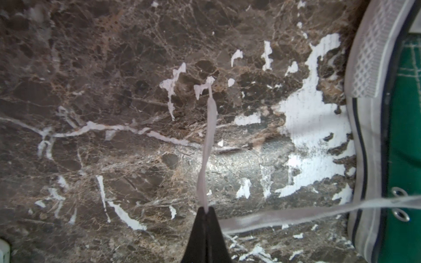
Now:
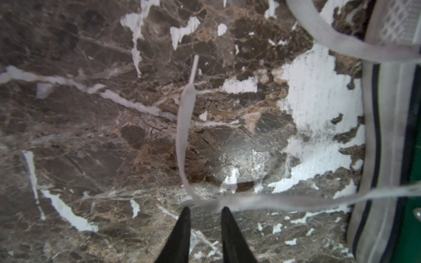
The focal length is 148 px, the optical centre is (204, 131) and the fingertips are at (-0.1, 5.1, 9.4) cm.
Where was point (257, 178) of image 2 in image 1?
[265, 186]
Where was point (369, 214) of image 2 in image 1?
[362, 213]
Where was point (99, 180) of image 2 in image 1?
[147, 193]
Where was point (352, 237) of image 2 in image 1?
[351, 231]
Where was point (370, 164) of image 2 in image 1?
[361, 171]
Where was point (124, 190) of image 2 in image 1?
[164, 199]
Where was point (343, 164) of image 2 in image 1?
[338, 172]
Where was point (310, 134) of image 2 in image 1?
[307, 150]
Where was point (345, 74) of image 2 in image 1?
[332, 103]
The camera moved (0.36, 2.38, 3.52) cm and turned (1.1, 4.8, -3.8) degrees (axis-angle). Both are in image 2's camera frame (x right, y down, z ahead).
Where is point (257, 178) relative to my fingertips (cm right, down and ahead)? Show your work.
In image 1: (265, 186)
Lens distortion: small, but non-square pixels can throw off triangulation
Depth by eye: about 12.0 cm
Right of the camera: about 4.3 cm
Down from the camera: about 3.6 cm
Offset = (right, down, depth) - fingertips = (4.3, 3.6, 12.0) - (-0.1, 5.1, 9.4) = (4.4, -1.5, 2.6) cm
Between the fingers? no
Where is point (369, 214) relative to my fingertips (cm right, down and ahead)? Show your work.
In image 1: (362, 213)
Lens distortion: small
Without the rotation = (362, 213) rotated by (-1.1, -4.8, 3.8) degrees = (334, 219)
Parallax in x = 334 - 369 = -35 px
Pixels from centre = 334 - 204 = 130 px
Depth = (focal length * move right - pixels from centre * move ahead) / parallax = (148 * 0.36 - 130 * 3.52) / (-35) = (53.28 - 457.6) / (-35) = -404.32 / (-35) = 11.6 cm
Right of the camera: about 13.1 cm
Down from the camera: about 6.2 cm
Offset = (right, down, depth) - fingertips = (13.1, 6.2, 11.6) - (-0.1, 5.1, 9.4) = (13.2, 1.1, 2.2) cm
Between the fingers? no
